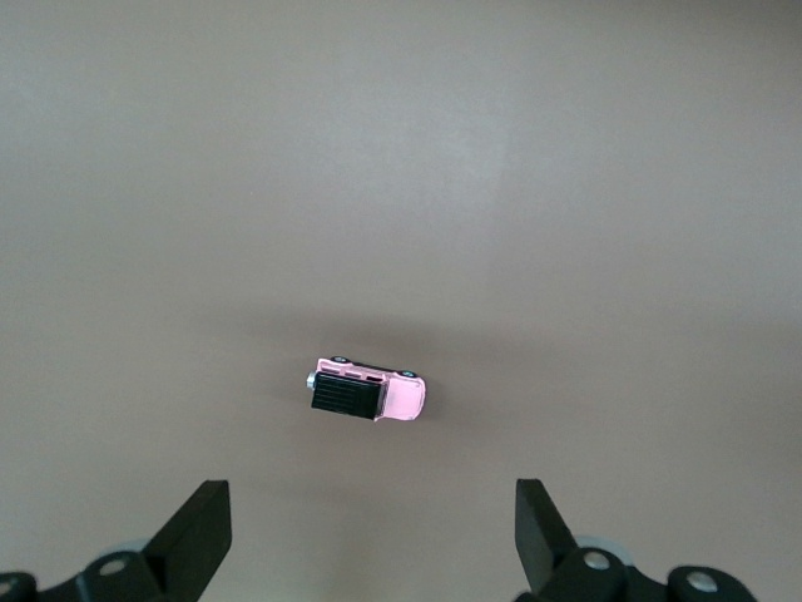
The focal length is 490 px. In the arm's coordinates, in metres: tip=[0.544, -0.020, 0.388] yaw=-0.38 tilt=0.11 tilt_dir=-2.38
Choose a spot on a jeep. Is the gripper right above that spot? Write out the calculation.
Jeep: at (366, 394)
Spot straight below the gripper: (412, 293)
Error right in the image ≈ -0.050 m
Error up in the image ≈ -0.100 m
Image right, in the arm's axes = (cos(yaw), sin(yaw)) = (cos(-0.38), sin(-0.38)) = (0.929, -0.371)
Image up, in the arm's axes = (-sin(yaw), cos(yaw)) = (0.371, 0.929)
Move = error right · image right + error up · image up = -0.050 · (0.929, -0.371) + (-0.100) · (0.371, 0.929) = (-0.084, -0.074) m
Target = tip + move = (0.544, -0.020) + (-0.084, -0.074) = (0.460, -0.094) m
Distance to move = √((-0.084)² + (-0.074)²) = 0.112 m
Lined up (within 0.02 m)? 0.112 ≥ 0.02, so no
